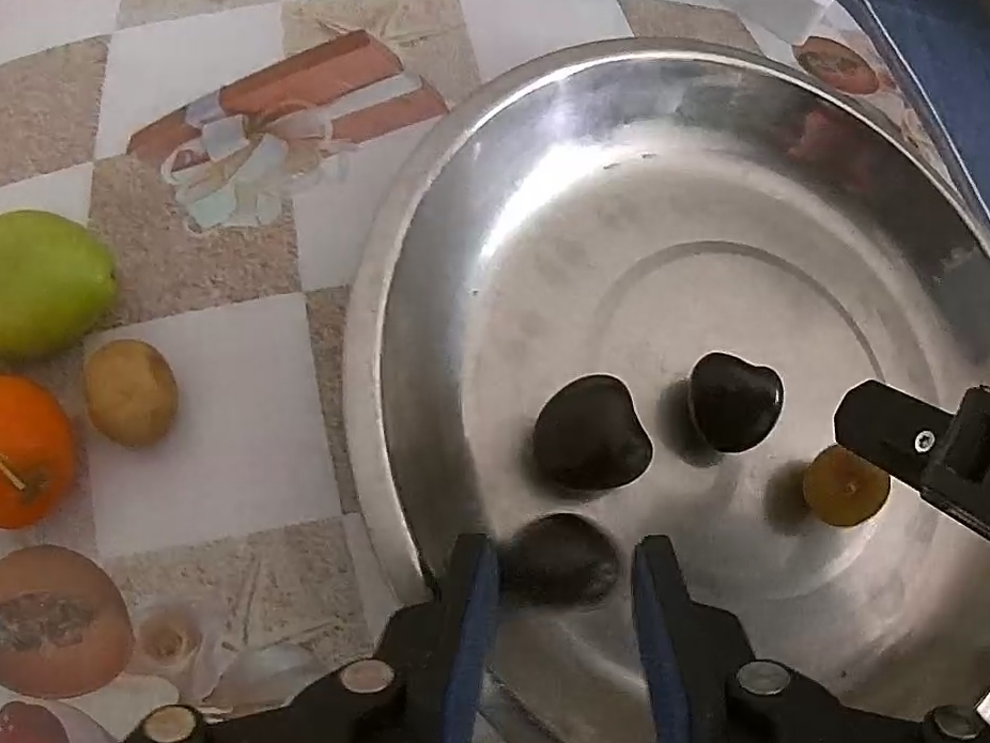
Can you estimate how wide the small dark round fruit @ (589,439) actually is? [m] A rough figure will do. roughly 0.03 m
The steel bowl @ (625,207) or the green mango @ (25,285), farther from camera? the steel bowl
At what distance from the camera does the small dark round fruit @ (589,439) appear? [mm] roughly 157 mm
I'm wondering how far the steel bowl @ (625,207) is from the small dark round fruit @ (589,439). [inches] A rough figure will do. roughly 3 in
